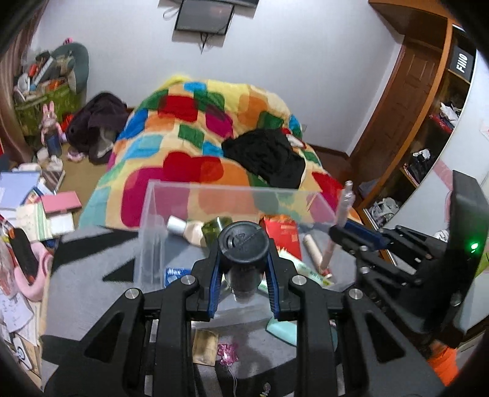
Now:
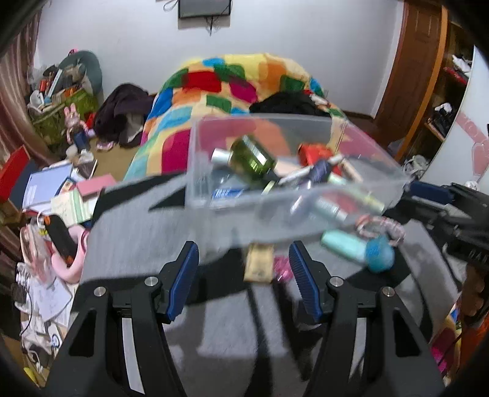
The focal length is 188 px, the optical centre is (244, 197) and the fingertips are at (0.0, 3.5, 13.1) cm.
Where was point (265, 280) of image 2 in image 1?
[209, 363]
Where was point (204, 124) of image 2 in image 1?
[160, 188]
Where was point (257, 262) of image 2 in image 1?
[201, 348]
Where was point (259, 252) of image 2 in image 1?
[204, 339]
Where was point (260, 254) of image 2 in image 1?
[205, 341]
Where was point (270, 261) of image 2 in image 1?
[214, 347]
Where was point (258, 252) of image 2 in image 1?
[203, 339]
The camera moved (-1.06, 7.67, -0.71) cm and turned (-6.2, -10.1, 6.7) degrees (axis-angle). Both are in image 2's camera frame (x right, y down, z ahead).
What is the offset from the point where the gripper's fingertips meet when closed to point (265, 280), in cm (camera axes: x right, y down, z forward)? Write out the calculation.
Match in image 1: (209, 363)
Lens distortion: too large to triangulate
Depth ≈ 15.1 cm
Right of the camera ≈ 1.8 cm
Down from the camera ≈ 7.2 cm
Offset = (right, down, depth) − fingertips = (1.8, 7.2, 15.1) − (0.0, 3.5, 13.1) = (1.8, 3.7, 2.0) cm
Is that point where the fingertips would close? no
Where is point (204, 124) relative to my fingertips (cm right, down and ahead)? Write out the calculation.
Match in image 1: (160, 188)
Lens distortion: too large to triangulate
Depth ≈ 23.9 cm
Right of the camera ≈ -5.5 cm
Down from the camera ≈ -9.9 cm
Offset = (right, down, depth) − fingertips = (-5.5, -9.9, 23.9) − (0.0, 3.5, 13.1) = (-5.5, -13.4, 10.8) cm
Is that point where the fingertips would close? no
